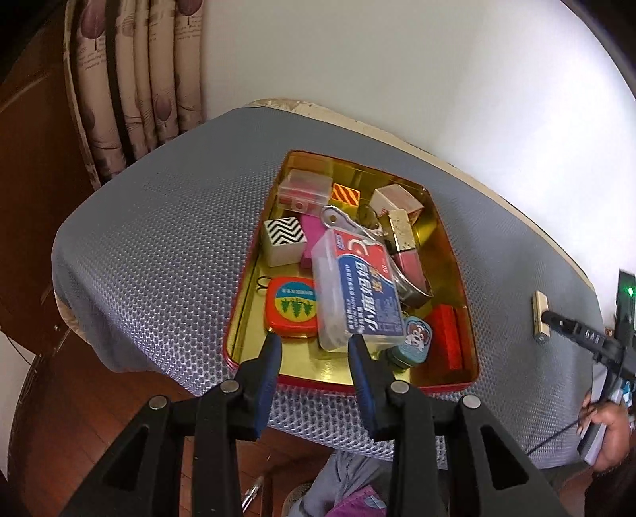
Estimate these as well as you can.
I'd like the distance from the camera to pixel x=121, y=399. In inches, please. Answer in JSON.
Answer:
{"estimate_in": 22.0}
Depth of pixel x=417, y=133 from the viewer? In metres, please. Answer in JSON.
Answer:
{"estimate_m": 0.488}
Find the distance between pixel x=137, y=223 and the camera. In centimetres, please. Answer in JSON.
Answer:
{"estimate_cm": 22.9}
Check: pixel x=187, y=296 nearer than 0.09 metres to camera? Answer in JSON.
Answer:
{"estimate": false}
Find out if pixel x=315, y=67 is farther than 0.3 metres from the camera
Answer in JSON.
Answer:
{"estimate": true}
